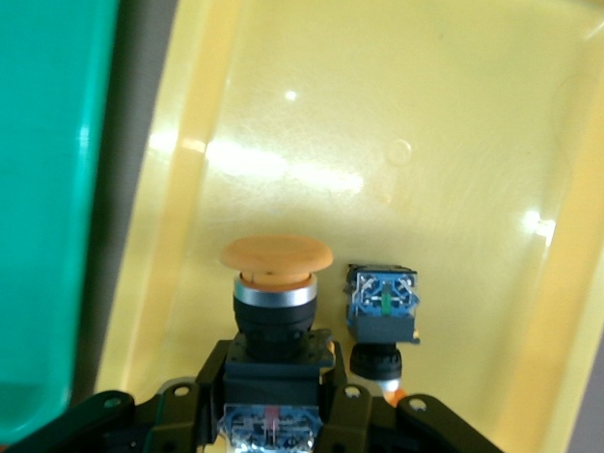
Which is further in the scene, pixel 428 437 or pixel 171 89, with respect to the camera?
pixel 171 89

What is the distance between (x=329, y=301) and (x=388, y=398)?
0.205 feet

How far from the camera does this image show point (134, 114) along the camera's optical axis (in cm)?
21.0

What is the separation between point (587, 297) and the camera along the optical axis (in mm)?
212

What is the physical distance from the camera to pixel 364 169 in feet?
0.72

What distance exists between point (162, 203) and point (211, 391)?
105 mm

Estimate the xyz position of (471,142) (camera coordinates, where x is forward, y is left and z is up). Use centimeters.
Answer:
(22.2, -10.1, 5.1)

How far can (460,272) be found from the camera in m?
0.23

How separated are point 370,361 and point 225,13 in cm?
20.4

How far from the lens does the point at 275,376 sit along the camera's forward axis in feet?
0.41

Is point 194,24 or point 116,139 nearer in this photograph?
point 194,24

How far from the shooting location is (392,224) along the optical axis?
0.22 m

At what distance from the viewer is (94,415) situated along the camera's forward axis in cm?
10.3

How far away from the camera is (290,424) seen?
126 millimetres

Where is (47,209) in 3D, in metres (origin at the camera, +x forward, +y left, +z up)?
(0.213, 0.146, 0.010)

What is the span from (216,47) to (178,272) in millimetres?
126

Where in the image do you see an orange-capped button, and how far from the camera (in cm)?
[274,283], 13.0 cm

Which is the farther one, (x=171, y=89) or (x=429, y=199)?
(x=429, y=199)
